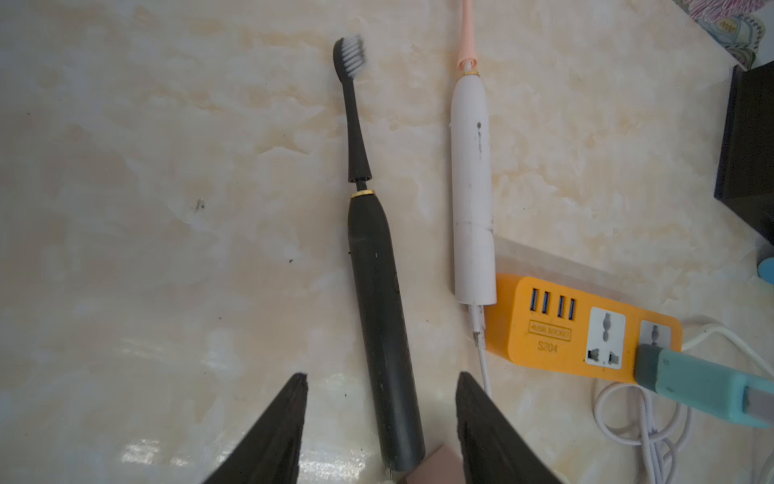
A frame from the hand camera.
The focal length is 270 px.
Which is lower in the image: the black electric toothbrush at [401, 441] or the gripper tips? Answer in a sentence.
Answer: The black electric toothbrush at [401, 441] is lower in the image.
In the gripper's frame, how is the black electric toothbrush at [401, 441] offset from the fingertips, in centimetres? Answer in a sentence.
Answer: Measured from the fingertips in the gripper frame, the black electric toothbrush at [401, 441] lies 1 cm to the right, 6 cm down and 2 cm forward.
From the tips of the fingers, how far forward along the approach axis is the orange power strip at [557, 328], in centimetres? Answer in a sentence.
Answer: In the pointing direction, the distance still to close between the jaws and the orange power strip at [557, 328] is 6 cm.
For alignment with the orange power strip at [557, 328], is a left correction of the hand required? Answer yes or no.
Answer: No.
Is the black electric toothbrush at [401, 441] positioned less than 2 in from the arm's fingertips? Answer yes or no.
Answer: No.
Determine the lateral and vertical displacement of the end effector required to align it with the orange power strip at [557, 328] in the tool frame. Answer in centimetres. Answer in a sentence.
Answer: In the gripper's own frame, pointing the fingers straight at the orange power strip at [557, 328] calls for a shift of 11 cm to the right and 3 cm down.
